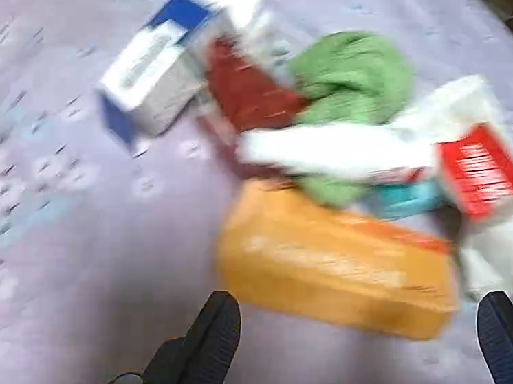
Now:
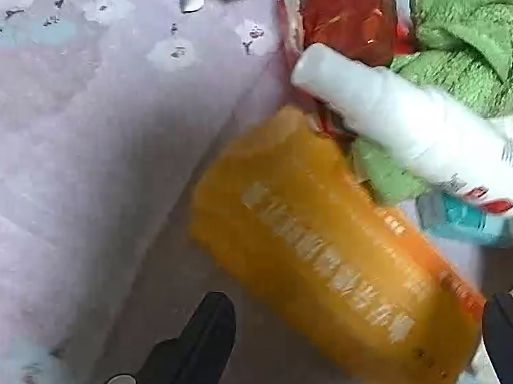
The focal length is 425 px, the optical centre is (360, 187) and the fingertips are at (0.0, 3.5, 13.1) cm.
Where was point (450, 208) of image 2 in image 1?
[388, 193]
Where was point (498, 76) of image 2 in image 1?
[373, 92]
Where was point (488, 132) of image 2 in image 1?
[386, 131]
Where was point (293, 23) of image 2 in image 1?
[220, 127]
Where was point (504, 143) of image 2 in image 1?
[401, 133]
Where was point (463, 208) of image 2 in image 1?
[397, 189]
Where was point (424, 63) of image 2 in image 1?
[320, 109]
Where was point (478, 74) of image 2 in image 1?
[358, 99]
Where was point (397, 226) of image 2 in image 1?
[359, 221]
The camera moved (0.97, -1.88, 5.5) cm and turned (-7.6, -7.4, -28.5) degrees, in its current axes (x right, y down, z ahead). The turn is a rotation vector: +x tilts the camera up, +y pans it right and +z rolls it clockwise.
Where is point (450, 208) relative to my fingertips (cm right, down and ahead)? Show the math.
In image 1: (388, 193)
Lens distortion: small
Corrected for the turn = (388, 193) rotated by (7.6, 7.4, 28.5) degrees = (449, 165)
Disparity in y = 165 - 208 = -43 px
Pixels from centre = 165 - 187 = -22 px
Depth = (focal length * move down - pixels from centre * move ahead) / disparity = (425 * (-1.88) - (-22) * 5.5) / (-43) = (-799 - (-121)) / (-43) = -678 / (-43) = 15.8 cm
Right of the camera = (x - centre x) * depth / focal length = (450 - 360) * 15.8 / 425 = 3.3 cm
Down from the camera = (y - centre y) * depth / focal length = (208 - 187) * 15.8 / 425 = 0.8 cm
From the fingertips = (right, down, depth) - fingertips = (3.3, 0.8, 15.8) - (0.0, 3.5, 13.1) = (3.3, -2.7, 2.7) cm
Between the fingers? no
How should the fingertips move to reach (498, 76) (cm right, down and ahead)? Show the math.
In image 1: (373, 92)
Lens distortion: too large to triangulate
Estimated depth ≈ 15.4 cm
Right of the camera ≈ 5.4 cm
Down from the camera ≈ -4.3 cm
From the fingertips = (right, down, depth) - fingertips = (5.4, -4.3, 15.4) - (0.0, 3.5, 13.1) = (5.4, -7.8, 2.3) cm
Between the fingers? no
